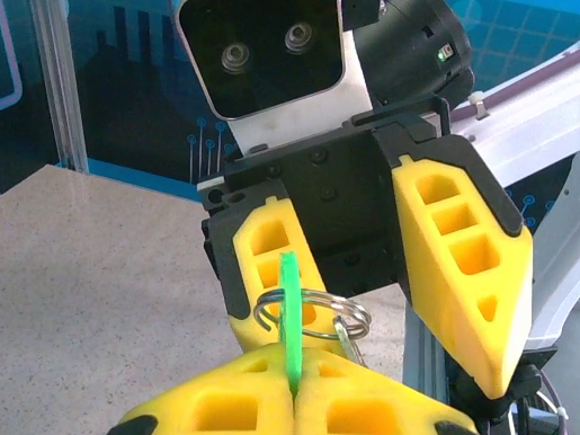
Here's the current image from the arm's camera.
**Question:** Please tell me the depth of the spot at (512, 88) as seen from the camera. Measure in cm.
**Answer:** about 29.1 centimetres

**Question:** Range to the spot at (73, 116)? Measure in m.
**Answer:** about 0.825 metres

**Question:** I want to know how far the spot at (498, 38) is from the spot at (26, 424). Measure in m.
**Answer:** about 0.739 metres

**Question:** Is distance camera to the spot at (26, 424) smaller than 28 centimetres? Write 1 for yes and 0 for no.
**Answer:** 0

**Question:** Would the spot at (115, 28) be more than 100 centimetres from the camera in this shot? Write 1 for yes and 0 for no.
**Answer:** 0

